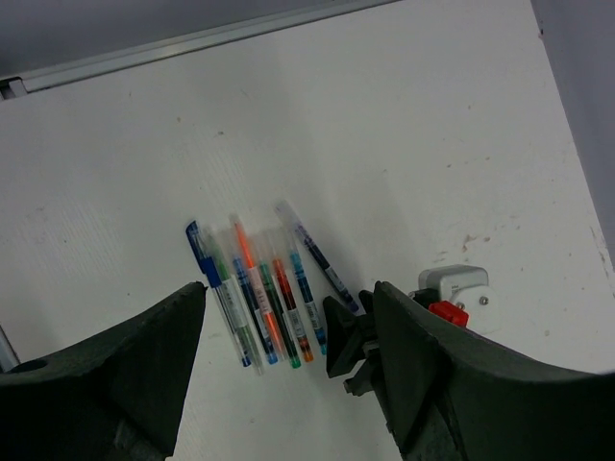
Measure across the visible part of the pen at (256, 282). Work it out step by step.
Actual size ≈ 15.2 cm
Opposite edges: (233, 215), (283, 358)
Apparent size = √((283 − 233)² + (358 − 215)²) = 151 px
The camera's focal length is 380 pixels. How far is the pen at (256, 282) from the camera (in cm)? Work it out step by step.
Distance = focal length × actual size / apparent size = 380 × 15.2 / 151 = 38.3 cm
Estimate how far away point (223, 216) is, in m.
0.364
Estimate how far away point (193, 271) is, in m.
0.354
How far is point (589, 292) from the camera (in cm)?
53.9
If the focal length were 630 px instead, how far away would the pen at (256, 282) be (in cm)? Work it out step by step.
Distance = focal length × actual size / apparent size = 630 × 15.2 / 151 = 63.4 cm
